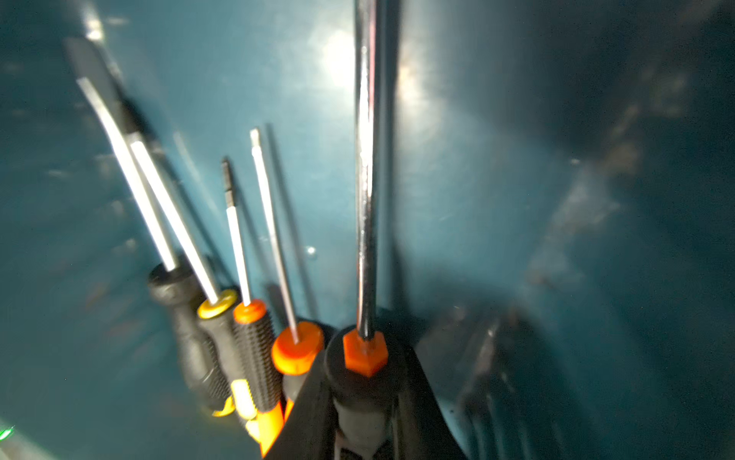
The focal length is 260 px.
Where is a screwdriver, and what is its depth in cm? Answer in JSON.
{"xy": [174, 289], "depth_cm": 10.2}
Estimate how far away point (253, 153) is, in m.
0.07
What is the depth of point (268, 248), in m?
0.10
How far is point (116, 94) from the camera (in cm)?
7.9
